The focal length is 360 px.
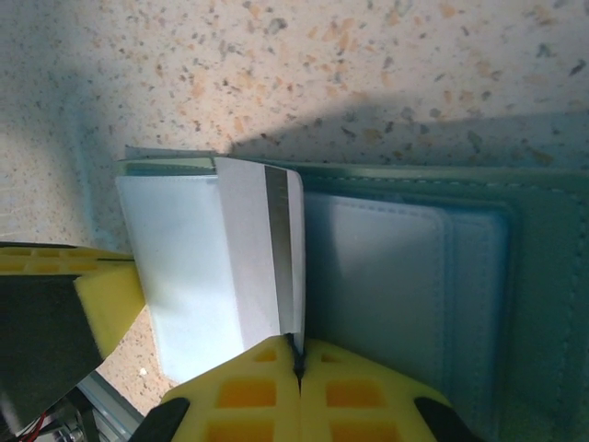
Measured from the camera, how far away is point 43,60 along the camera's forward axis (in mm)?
174

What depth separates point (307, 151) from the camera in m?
0.097

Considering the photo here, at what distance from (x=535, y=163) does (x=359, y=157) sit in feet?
0.121

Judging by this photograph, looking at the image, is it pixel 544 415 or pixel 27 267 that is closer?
pixel 544 415

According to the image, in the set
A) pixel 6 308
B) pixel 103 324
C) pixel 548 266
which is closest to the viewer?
pixel 548 266

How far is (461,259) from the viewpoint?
0.218ft

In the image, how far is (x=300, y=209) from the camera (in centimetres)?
8.2

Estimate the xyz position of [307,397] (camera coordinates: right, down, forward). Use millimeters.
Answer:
(2, 31, 64)

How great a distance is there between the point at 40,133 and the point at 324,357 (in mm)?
211

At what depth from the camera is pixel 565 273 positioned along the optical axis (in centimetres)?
6.4

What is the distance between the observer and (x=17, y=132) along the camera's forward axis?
22.3 centimetres

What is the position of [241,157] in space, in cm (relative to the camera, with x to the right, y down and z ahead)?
(-1.7, -2.1, 11.3)

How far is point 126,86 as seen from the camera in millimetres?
139

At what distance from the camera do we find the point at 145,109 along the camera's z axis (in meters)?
0.136

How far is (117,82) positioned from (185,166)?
1.93 inches

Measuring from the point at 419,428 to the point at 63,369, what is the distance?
0.130m

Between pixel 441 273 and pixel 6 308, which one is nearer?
pixel 441 273

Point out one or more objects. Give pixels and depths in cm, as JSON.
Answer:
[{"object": "white credit card", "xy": [250, 249], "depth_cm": 10.6}]
